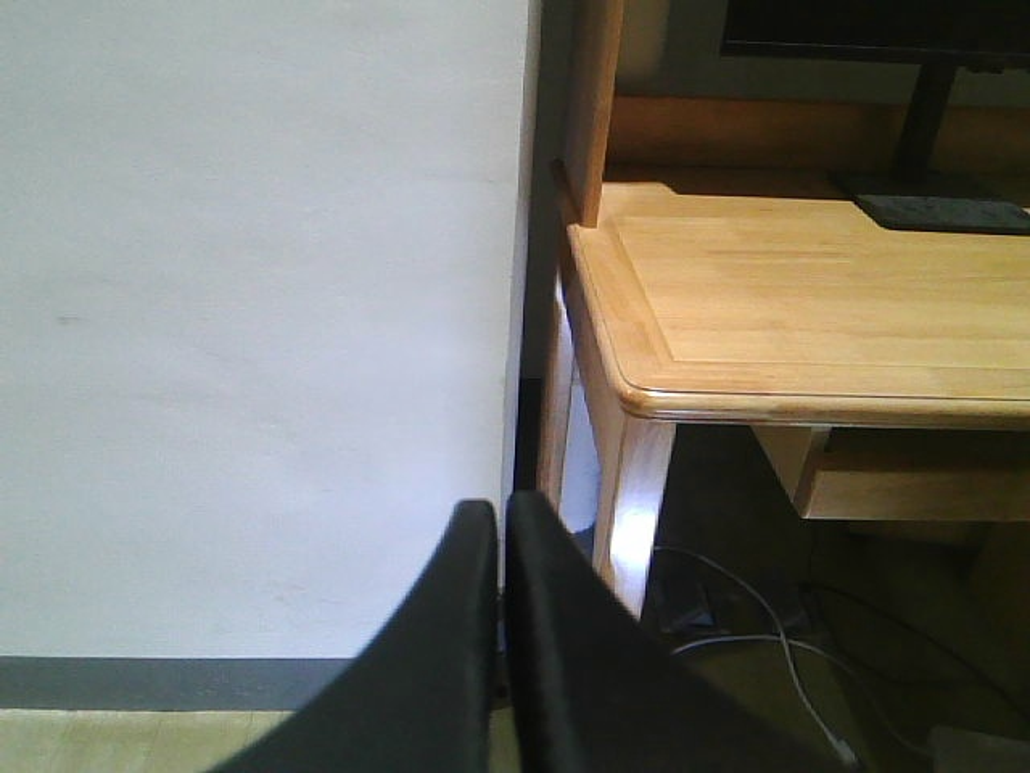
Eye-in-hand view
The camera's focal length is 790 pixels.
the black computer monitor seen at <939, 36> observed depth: 30.3 inches
